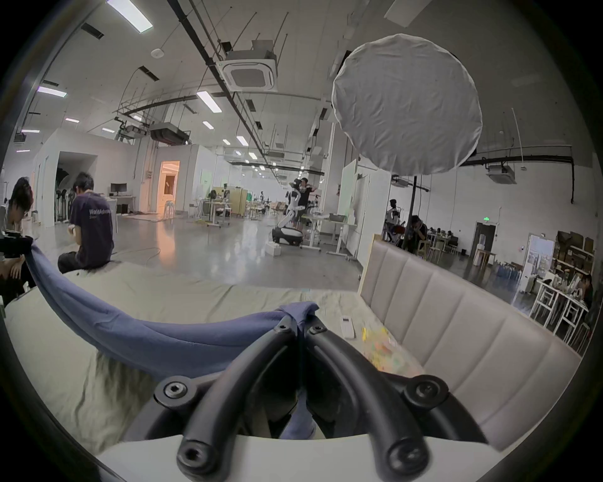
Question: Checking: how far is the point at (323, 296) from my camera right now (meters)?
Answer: 0.978 m

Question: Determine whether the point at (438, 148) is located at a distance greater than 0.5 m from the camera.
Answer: yep

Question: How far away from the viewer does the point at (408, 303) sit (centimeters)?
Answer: 59.4 cm

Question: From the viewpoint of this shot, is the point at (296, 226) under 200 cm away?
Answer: nope

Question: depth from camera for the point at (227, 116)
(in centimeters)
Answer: 542.3 cm

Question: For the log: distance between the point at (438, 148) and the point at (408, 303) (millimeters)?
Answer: 799 mm

